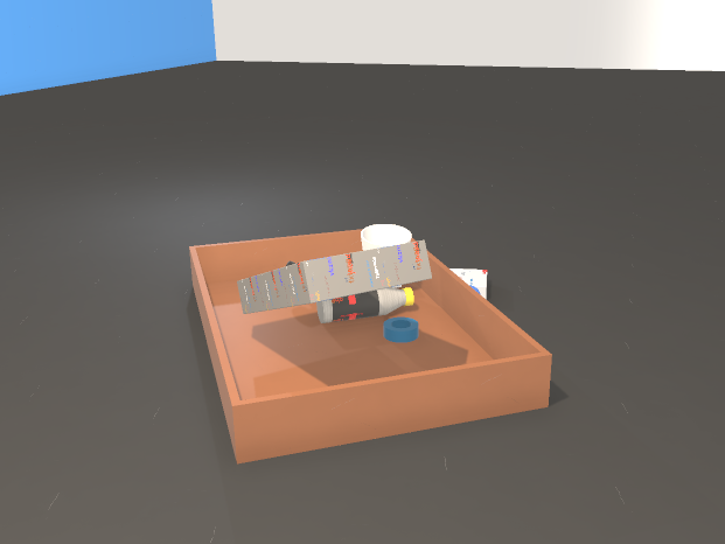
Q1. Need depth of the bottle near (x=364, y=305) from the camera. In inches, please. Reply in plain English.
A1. The bottle near (x=364, y=305) appears at a camera distance of 48.5 inches.

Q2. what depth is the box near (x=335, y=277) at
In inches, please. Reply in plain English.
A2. The box near (x=335, y=277) sits 36.5 inches from the camera.

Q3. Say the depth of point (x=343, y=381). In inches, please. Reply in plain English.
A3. From the look of it, point (x=343, y=381) is 41.6 inches from the camera.

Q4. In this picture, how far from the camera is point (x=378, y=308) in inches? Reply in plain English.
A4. In camera coordinates, point (x=378, y=308) has a depth of 48.8 inches.

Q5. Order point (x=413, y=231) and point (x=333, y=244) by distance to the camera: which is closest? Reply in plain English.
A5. From the camera's viewpoint, the closer of point (x=413, y=231) and point (x=333, y=244) is point (x=333, y=244).

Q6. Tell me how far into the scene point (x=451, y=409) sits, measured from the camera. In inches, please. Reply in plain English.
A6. The distance between the lens and point (x=451, y=409) is 37.2 inches.

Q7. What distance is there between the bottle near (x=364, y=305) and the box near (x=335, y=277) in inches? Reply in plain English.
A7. The bottle near (x=364, y=305) and the box near (x=335, y=277) are 12.2 inches apart.

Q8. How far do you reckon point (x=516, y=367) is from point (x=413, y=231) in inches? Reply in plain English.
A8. The distance of point (x=516, y=367) from point (x=413, y=231) is about 31.3 inches.

